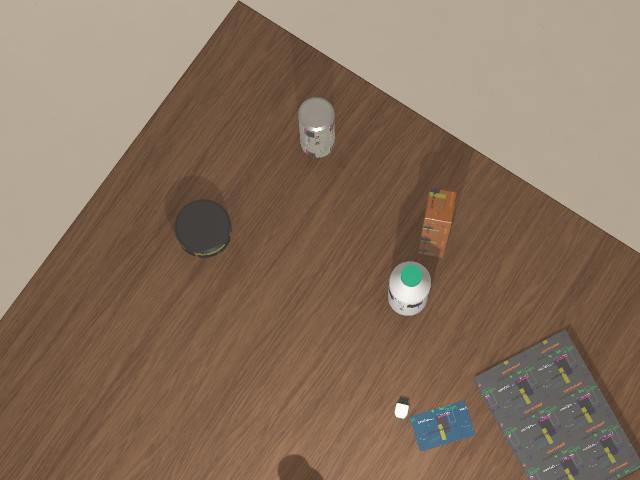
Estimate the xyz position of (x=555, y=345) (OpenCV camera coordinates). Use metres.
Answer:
(0.349, 0.157, 2.336)

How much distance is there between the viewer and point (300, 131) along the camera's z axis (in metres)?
2.354

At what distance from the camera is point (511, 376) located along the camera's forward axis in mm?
2325

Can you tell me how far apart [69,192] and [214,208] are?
0.799 m

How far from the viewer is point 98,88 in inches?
124.18

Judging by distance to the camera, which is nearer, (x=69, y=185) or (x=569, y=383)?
(x=569, y=383)

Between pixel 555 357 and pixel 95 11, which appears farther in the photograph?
pixel 95 11

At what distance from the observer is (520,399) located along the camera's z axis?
231.6cm

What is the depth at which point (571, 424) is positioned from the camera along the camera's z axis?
2.305m

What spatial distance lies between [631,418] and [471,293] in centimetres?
29.9

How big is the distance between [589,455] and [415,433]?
0.255 meters

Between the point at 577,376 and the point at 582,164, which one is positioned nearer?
the point at 577,376

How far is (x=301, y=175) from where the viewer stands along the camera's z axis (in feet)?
7.948

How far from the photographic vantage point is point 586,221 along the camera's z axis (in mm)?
2397

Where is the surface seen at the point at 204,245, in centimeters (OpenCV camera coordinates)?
(-17.3, 0.8, 236.0)

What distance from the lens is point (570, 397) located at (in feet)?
7.596

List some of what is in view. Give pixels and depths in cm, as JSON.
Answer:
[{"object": "bottle", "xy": [409, 288], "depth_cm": 225.3}, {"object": "can", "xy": [203, 228], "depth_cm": 236.6}]

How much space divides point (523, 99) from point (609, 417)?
0.989 m
